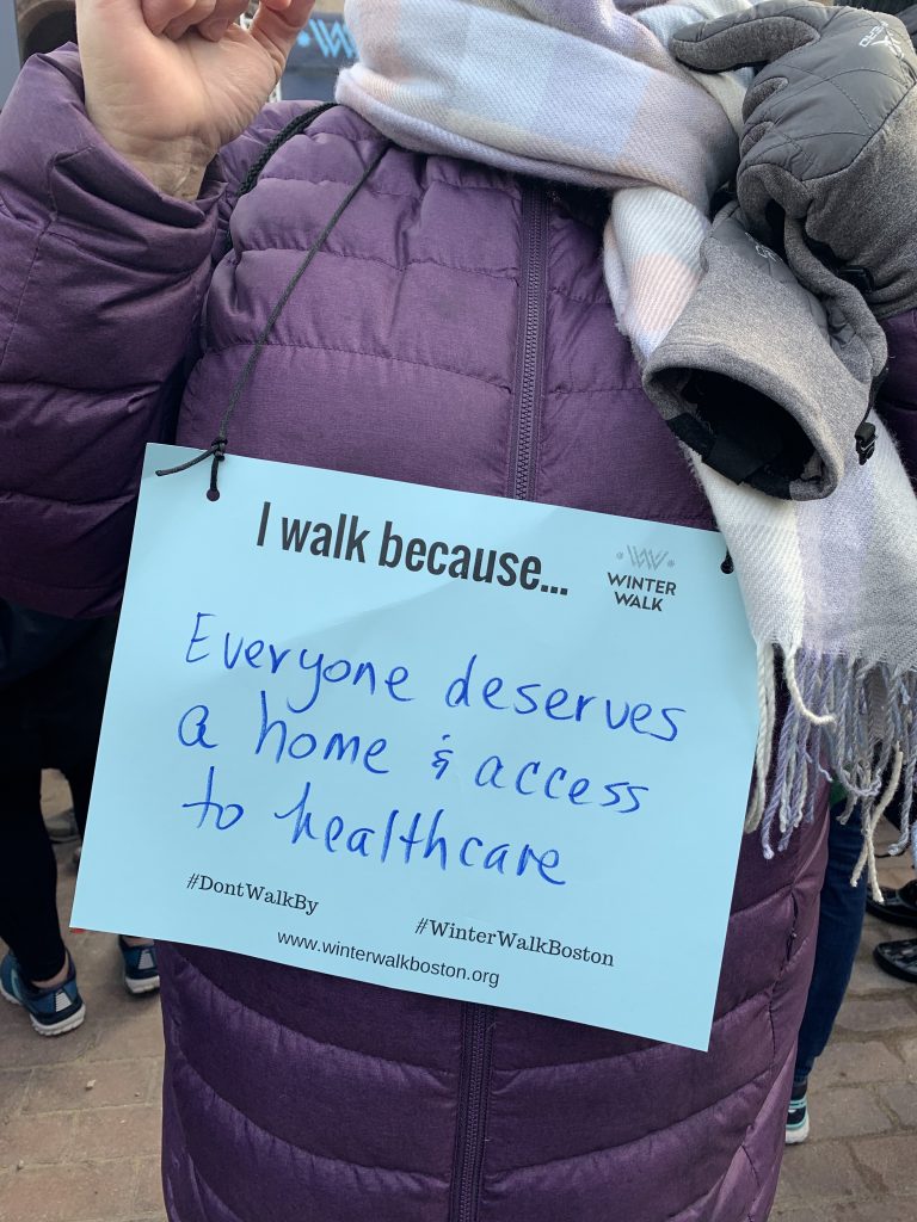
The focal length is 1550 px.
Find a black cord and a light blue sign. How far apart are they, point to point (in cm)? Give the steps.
Black cord: pixel (263, 339), depth ≈ 67.0 cm
Light blue sign: pixel (425, 745), depth ≈ 68.4 cm
Offset across the image ≈ 19.0 cm
Depth offset = 68.4 − 67.0 = 1.4 cm
Distance = √(offset across the image² + depth offset²) = √(19.0² + 1.4²) = 19.1 cm
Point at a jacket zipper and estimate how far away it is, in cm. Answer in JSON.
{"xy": [530, 341], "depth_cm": 66.6}
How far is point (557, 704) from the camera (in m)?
0.676
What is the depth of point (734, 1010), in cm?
73.7
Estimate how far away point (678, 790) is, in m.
0.677
